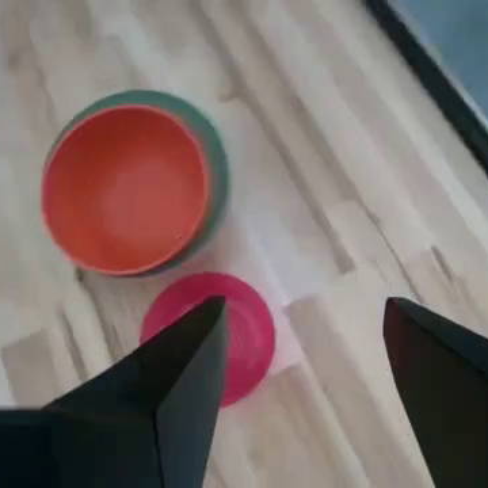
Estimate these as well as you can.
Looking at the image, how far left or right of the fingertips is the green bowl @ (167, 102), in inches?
3.9 to the left
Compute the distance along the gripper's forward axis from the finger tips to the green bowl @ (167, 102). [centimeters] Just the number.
31.7
